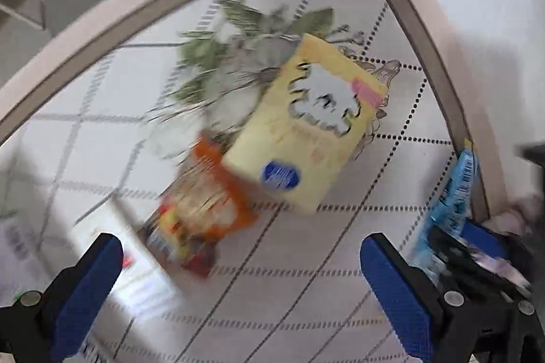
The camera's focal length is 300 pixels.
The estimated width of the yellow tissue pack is 2 inches.
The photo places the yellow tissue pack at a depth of 6 inches.
